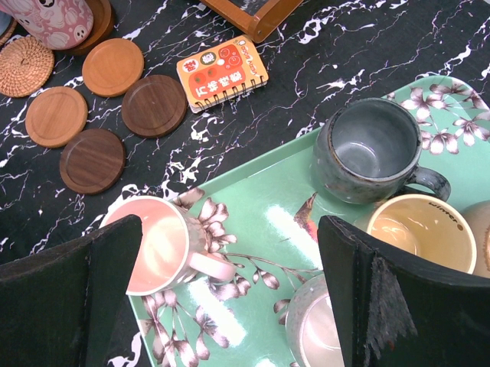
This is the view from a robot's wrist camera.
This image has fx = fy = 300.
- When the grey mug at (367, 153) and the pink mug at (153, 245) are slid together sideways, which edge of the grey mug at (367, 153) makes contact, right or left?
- left
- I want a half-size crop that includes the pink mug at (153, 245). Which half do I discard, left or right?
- right
